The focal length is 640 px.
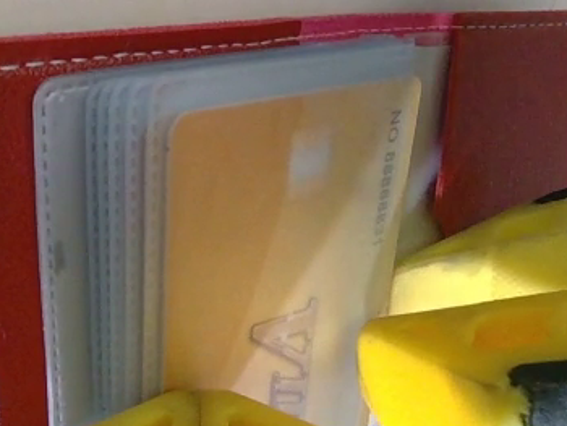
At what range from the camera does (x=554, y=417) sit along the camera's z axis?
0.272 ft

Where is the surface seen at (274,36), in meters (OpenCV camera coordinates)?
(-0.001, -0.026, 0.095)

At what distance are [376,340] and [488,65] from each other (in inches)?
2.51

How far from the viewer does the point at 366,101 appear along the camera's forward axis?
99mm

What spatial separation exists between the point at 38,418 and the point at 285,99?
5.3cm

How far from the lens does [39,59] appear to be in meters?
0.067

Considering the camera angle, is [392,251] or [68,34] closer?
[68,34]

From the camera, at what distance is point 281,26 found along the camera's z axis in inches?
3.78

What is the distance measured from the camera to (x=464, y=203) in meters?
0.147

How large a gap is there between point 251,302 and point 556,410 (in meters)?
0.040

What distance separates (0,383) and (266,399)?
4.5 cm

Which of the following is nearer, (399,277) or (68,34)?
(68,34)

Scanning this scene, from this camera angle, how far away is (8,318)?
0.071m

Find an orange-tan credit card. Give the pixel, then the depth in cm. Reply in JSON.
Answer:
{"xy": [279, 237], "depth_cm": 9.4}

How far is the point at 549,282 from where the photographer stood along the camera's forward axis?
0.413ft

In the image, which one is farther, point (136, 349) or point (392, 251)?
point (392, 251)

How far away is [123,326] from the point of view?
7.9 cm

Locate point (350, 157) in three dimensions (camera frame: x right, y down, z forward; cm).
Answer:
(1.0, -0.9, 10.1)
